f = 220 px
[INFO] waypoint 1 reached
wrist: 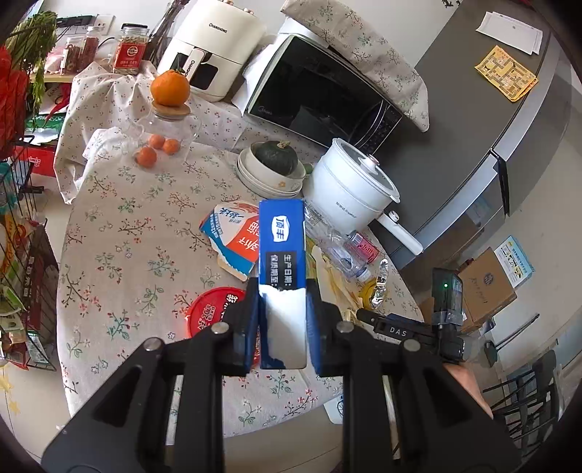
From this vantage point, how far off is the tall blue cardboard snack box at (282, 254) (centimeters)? It's 10.9 cm away.
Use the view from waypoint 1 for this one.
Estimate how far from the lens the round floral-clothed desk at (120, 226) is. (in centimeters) 27.5 cm or so.
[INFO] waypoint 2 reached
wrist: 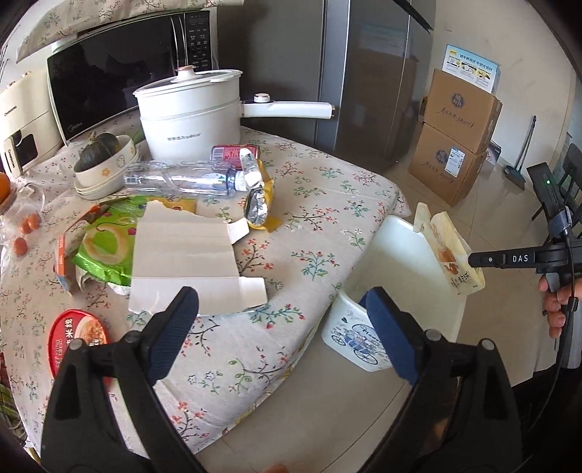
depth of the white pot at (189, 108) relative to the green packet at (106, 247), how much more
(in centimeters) It's 13.4 cm deeper.
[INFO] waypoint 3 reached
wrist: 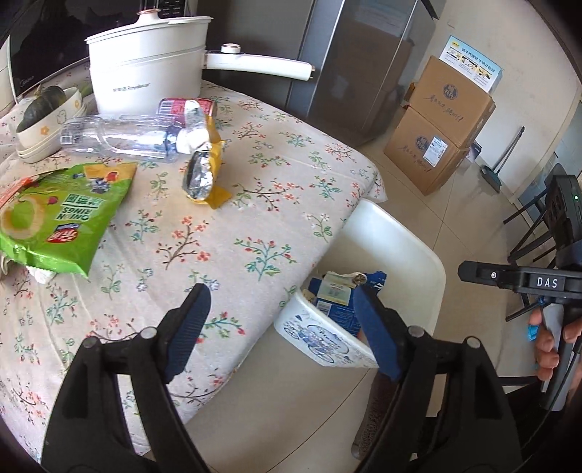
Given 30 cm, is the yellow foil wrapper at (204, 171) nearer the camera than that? yes
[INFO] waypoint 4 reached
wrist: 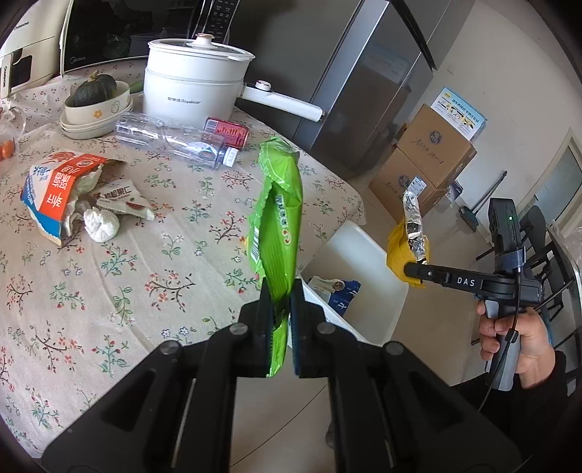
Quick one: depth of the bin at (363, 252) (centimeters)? The depth is 48.9 cm.
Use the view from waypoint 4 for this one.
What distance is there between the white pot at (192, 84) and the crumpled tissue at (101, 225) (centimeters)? My estimate is 28.6 cm.
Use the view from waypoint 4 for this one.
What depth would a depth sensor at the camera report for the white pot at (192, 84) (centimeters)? 31.6 cm, roughly.
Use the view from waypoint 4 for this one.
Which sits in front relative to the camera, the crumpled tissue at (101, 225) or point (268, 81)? The crumpled tissue at (101, 225) is nearer the lens.
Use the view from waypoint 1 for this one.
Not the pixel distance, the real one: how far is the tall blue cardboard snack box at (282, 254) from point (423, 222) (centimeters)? Best guess: 75.1 cm.
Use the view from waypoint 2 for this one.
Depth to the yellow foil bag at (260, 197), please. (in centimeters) The camera is 27.7 cm from the yellow foil bag at (260, 197).
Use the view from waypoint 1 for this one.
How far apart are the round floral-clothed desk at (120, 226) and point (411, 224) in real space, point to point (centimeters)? Around 83.8 cm.
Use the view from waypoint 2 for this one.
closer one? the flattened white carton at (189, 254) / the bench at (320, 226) Closer: the flattened white carton
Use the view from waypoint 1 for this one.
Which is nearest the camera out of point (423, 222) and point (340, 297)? Point (340, 297) is the nearer one.
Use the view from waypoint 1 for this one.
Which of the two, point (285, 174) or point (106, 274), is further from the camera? Point (285, 174) is the farther one.
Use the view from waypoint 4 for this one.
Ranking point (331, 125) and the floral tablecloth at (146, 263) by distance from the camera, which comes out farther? Point (331, 125) is further.
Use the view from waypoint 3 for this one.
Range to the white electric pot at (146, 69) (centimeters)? 21.8 cm, roughly.
